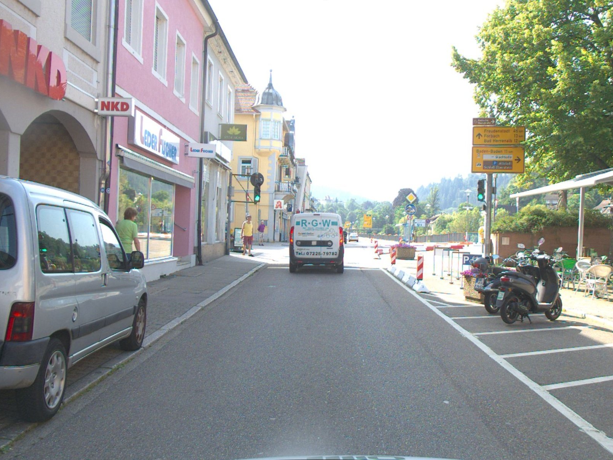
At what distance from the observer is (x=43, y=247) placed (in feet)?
15.9

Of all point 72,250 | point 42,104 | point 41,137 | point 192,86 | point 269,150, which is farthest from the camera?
point 269,150

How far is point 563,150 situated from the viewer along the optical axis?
75.6ft

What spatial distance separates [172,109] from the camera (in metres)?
16.7

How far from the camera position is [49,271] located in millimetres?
4695

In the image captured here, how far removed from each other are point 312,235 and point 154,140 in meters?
6.27

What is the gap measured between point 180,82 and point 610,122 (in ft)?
42.9

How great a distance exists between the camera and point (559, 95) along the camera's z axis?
62.4 feet

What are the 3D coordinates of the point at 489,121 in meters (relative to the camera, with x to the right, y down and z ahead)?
(7.83, -4.40, 26.19)

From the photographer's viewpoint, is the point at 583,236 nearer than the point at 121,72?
No

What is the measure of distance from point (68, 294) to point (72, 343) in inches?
29.8

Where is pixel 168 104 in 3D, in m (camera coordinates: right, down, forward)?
(-3.60, -3.12, 16.20)

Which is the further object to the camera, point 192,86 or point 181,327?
point 192,86

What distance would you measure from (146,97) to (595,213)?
19788 mm

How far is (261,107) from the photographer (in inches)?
2049

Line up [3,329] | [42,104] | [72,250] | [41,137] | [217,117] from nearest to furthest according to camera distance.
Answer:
[3,329], [72,250], [42,104], [41,137], [217,117]

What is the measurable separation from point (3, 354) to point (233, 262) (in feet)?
59.9

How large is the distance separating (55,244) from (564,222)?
24278mm

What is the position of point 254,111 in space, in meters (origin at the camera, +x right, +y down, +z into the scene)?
(-4.39, -9.56, 52.39)

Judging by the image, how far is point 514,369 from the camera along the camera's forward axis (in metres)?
6.74

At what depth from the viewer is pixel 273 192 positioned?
5246cm

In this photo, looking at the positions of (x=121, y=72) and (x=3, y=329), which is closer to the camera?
(x=3, y=329)

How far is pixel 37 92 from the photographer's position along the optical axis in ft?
28.5
